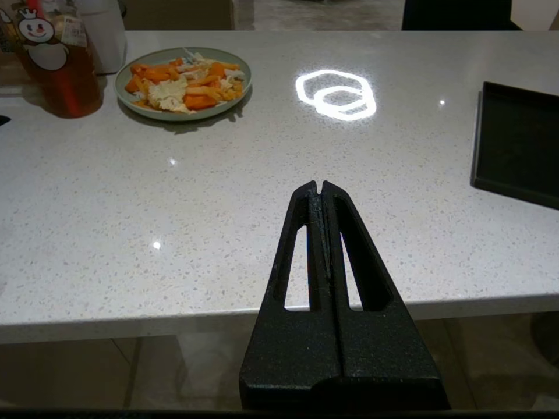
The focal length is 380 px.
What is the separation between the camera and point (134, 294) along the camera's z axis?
356mm

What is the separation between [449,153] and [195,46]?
0.454 metres

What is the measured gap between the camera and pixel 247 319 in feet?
1.144

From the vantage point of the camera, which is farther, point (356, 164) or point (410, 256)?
point (356, 164)

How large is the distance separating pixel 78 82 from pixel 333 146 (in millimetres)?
358

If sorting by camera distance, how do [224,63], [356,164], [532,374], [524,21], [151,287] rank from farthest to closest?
1. [524,21]
2. [532,374]
3. [224,63]
4. [356,164]
5. [151,287]

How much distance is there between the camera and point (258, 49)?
27.77 inches

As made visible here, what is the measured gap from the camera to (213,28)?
208.8 centimetres

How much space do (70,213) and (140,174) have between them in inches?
3.57

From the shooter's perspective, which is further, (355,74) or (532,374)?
(532,374)

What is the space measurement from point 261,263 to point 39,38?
0.384 metres

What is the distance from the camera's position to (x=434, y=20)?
1322 mm

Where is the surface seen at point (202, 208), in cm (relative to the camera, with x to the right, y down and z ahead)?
(-8.7, 0.0, 43.1)

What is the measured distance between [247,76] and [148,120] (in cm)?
16.9

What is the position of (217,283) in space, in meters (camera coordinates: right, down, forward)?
(-0.060, 0.072, 0.365)

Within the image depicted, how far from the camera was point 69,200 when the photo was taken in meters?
0.437

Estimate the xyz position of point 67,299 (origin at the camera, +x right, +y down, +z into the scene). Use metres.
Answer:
(-0.197, 0.084, 0.351)

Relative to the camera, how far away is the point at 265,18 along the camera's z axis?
9.786ft

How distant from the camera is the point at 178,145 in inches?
20.08

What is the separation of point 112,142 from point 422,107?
0.458 meters

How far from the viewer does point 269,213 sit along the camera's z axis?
0.427m

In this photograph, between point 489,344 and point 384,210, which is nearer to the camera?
point 384,210

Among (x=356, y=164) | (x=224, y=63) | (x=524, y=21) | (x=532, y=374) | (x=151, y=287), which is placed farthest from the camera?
(x=524, y=21)
